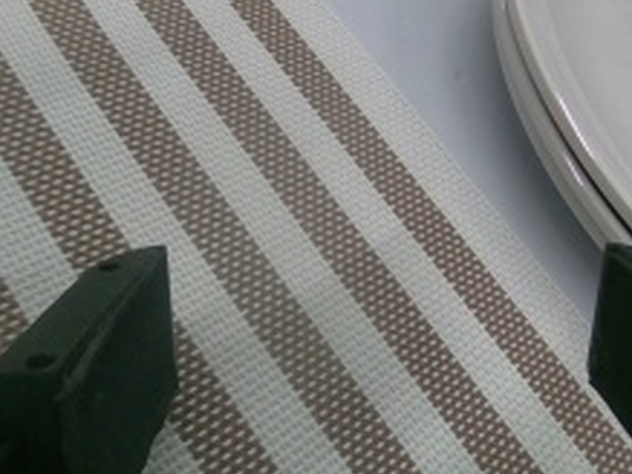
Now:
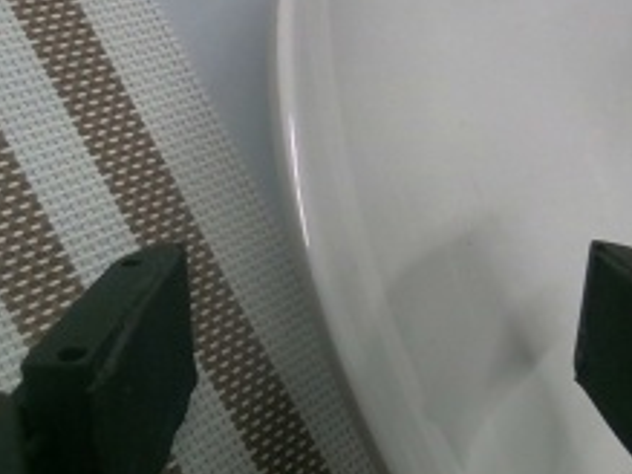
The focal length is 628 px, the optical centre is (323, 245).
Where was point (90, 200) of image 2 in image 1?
[319, 137]
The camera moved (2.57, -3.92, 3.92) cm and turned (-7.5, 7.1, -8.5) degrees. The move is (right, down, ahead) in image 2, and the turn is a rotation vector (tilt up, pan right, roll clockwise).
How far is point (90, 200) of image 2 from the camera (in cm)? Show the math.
Match in image 1: (319, 137)
Lens distortion: small
Corrected for the turn = (319, 137) rotated by (7.5, -7.1, 8.5) degrees = (262, 44)
Parallax in x = 262 - 90 = 172 px
Pixels from centre = 262 - 323 = -61 px
Depth = (focal length × move right - pixels from centre × move ahead) / parallax = (628 × 2.57 - (-61) × 3.92) / 172 = (1613.96 - (-239.12)) / 172 = 1853.08 / 172 = 10.8 cm
